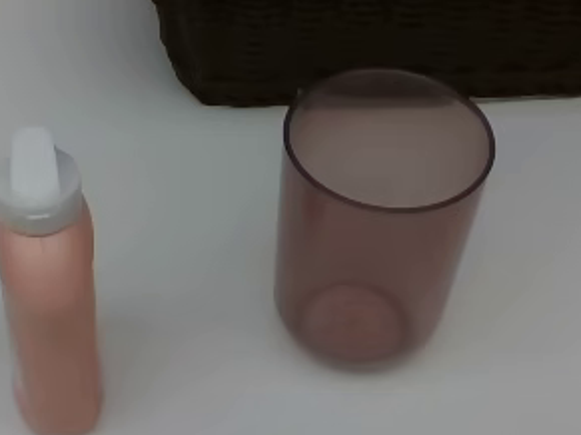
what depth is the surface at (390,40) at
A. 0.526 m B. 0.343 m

A

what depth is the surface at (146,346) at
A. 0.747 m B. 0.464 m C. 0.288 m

B

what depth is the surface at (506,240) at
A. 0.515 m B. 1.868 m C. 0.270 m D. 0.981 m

A

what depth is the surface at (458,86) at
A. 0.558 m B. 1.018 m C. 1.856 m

A

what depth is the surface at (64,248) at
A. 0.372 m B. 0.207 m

A

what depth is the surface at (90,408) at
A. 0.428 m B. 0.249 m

A

